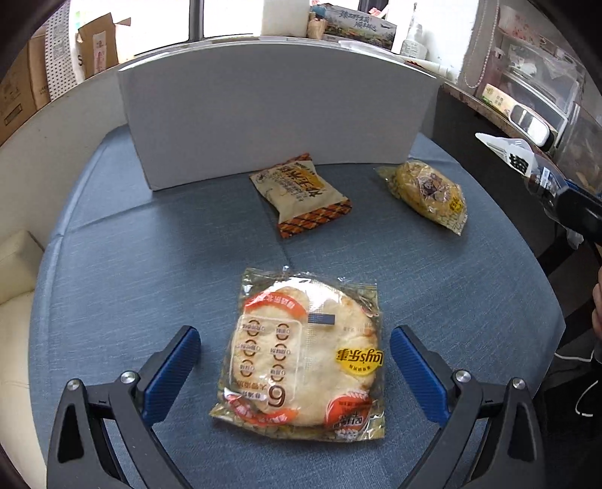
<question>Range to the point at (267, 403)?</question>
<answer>Around 8.6cm</answer>
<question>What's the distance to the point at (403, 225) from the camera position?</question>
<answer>Around 18.1cm</answer>
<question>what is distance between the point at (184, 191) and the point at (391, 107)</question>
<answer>Around 21.0cm</answer>
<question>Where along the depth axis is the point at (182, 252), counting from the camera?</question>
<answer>Around 14.5cm</answer>
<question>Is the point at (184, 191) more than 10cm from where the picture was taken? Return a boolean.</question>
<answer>True</answer>
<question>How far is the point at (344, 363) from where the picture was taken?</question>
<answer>Around 9.8cm</answer>
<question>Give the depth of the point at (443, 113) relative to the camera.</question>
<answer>Around 51.9cm</answer>
